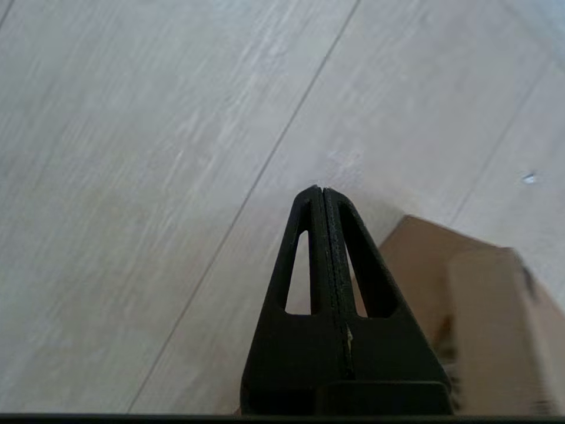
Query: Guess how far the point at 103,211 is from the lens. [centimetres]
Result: ~29.0 cm.
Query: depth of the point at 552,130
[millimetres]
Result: ~378 mm.
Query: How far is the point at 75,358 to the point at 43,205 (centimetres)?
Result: ~12.7 cm.
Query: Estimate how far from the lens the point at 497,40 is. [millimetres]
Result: ~343 mm.
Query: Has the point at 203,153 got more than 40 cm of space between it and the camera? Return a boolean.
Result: False
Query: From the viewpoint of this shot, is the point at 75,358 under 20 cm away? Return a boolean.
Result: False
